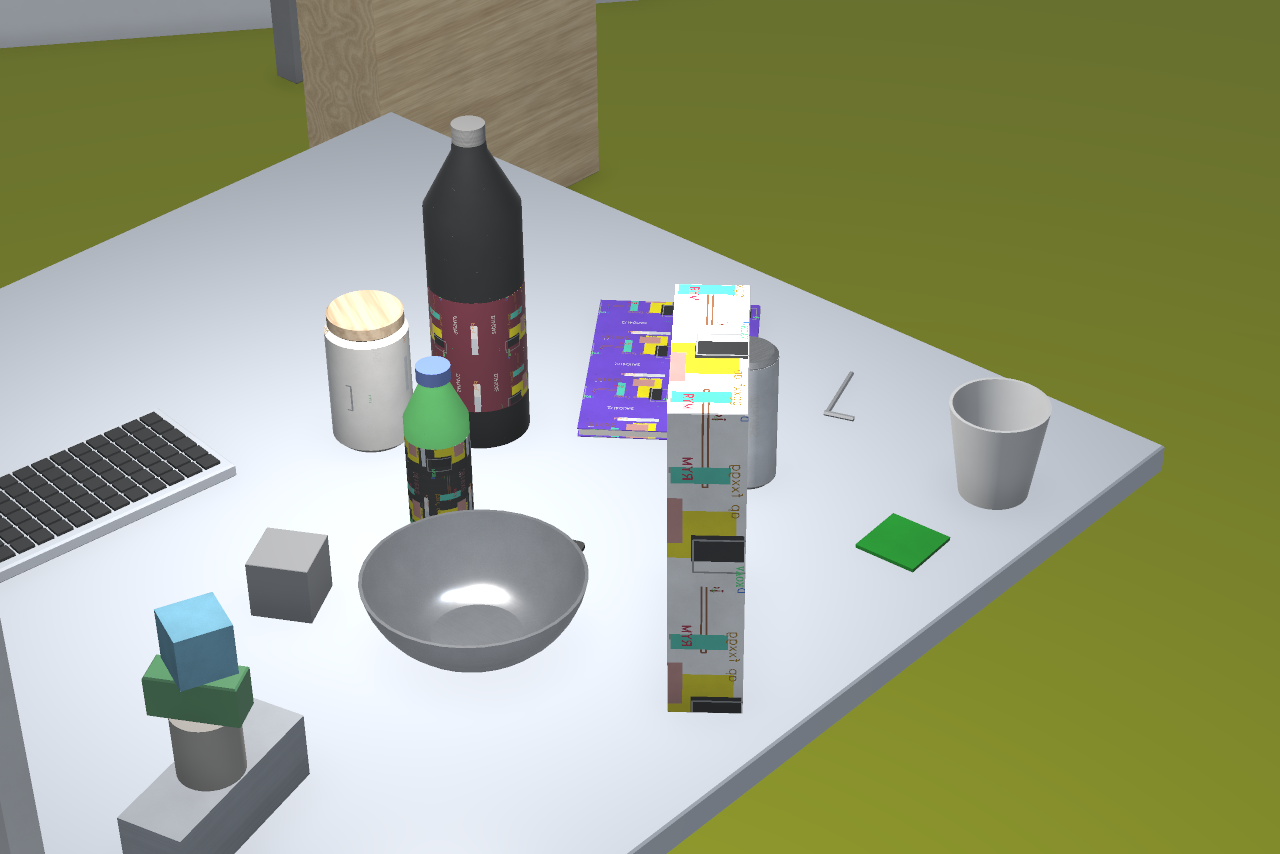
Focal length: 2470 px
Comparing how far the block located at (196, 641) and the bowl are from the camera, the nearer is the block.
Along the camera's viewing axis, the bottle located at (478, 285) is seven feet out.
